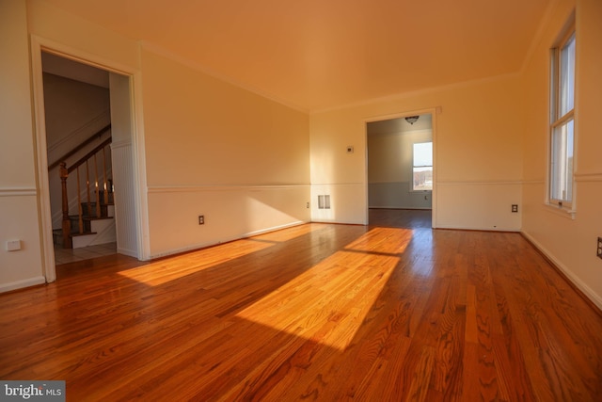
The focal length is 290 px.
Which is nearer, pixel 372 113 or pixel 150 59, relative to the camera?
pixel 150 59

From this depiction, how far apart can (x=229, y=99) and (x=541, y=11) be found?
356 cm

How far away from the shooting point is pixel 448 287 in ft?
6.93

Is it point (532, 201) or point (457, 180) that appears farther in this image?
point (457, 180)

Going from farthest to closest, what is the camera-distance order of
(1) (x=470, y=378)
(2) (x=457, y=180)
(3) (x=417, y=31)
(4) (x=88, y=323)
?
(2) (x=457, y=180)
(3) (x=417, y=31)
(4) (x=88, y=323)
(1) (x=470, y=378)

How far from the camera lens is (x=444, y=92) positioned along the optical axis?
464cm

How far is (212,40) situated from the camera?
308 cm

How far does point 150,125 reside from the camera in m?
3.11

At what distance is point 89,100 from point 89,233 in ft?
8.30

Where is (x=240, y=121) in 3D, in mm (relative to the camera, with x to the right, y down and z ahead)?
(-904, -1178, 4277)

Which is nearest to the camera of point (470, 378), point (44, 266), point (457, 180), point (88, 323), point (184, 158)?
point (470, 378)

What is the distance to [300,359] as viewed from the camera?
1279 millimetres

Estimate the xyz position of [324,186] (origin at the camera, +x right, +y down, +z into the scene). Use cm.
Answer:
(48, -29, 592)

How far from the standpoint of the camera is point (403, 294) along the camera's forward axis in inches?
79.0

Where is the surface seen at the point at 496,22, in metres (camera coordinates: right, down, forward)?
(1.91, -1.75, 2.81)

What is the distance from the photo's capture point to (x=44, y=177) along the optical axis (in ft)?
7.93

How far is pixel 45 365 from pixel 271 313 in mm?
1069

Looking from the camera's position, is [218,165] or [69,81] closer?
[218,165]

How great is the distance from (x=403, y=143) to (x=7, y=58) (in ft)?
27.6

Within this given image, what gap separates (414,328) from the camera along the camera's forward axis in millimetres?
1527

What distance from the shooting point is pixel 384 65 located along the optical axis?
378cm

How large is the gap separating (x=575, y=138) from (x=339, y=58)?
8.24 ft

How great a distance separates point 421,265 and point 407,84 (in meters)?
3.06
